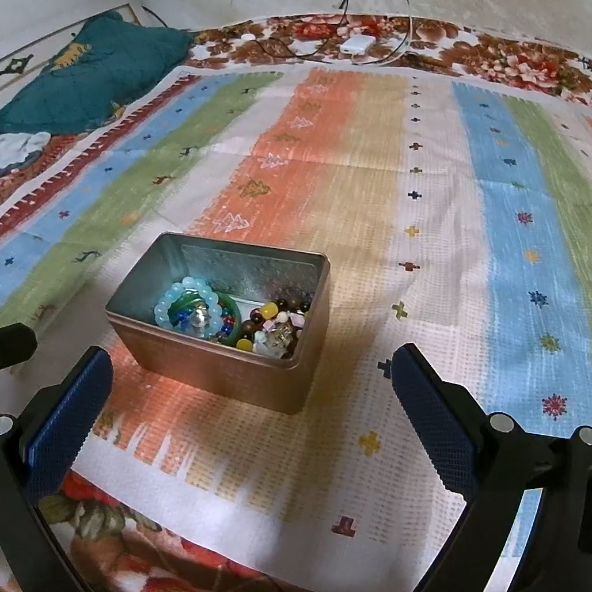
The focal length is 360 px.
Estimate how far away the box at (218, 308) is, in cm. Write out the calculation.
True span ≈ 11.2 cm
Edge pixels: (197, 387), (237, 242)
Span in pixels = sqrt((237 - 197)^2 + (387 - 242)^2) = 150 px
Distance = focal length * true span / span in pixels = 360 * 11.2 / 150 = 26.9 cm
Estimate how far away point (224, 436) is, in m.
0.22
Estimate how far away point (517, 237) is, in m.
0.30
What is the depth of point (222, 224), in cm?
38.7
